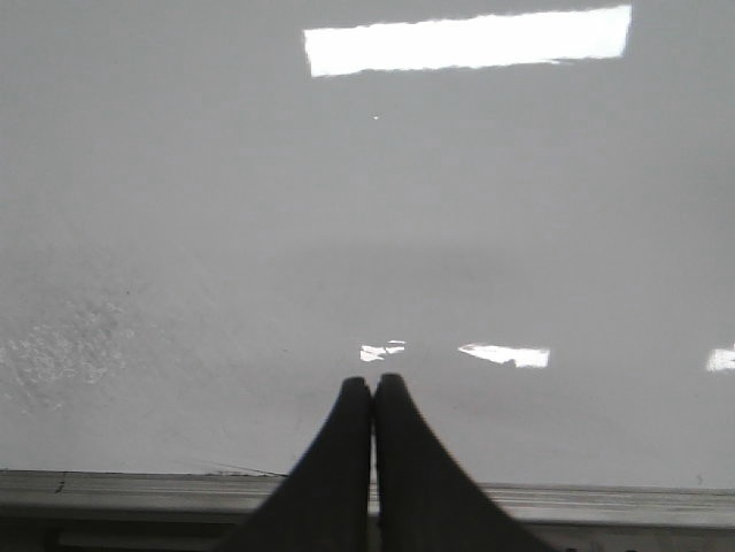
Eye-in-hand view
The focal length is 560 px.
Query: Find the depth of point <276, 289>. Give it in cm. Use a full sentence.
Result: The estimated depth of point <276, 289> from the camera is 32.0 cm.
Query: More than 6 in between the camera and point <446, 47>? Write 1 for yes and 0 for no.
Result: 1
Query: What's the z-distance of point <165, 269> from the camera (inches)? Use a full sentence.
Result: In this image, the depth of point <165, 269> is roughly 12.9 in.
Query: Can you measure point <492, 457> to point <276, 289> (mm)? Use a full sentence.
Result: Point <492, 457> and point <276, 289> are 149 mm apart.
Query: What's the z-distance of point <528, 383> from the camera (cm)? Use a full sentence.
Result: Seen from the camera, point <528, 383> lies at a depth of 30.0 cm.
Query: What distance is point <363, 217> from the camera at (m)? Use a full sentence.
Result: Looking through the camera, point <363, 217> is about 0.316 m away.
